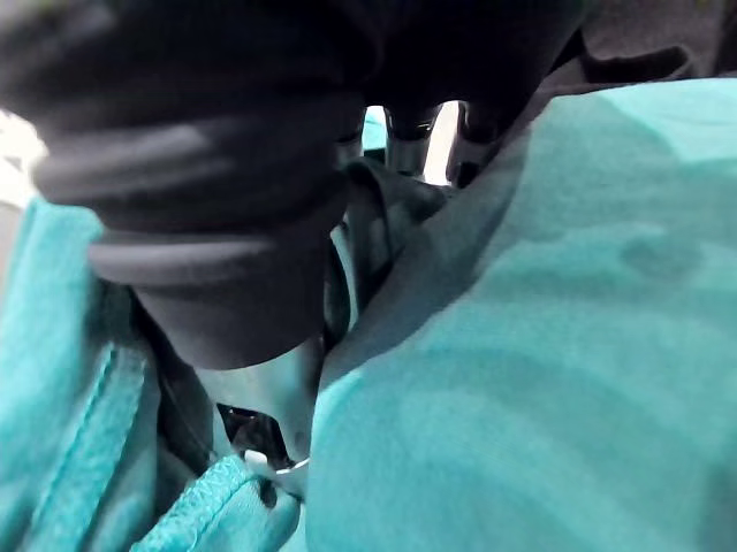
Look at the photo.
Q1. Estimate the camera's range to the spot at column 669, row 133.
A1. Maybe 6.8 cm.

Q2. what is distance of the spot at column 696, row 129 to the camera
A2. The spot at column 696, row 129 sits about 6.7 cm away.

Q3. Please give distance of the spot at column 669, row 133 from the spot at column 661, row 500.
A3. Looks like 6.8 cm.

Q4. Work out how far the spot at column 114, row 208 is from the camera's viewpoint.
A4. It's 4.6 cm away.

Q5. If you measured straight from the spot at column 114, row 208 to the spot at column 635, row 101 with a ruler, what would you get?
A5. My estimate is 10.0 cm.

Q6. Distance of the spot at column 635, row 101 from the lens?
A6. Roughly 7.4 cm from the viewpoint.

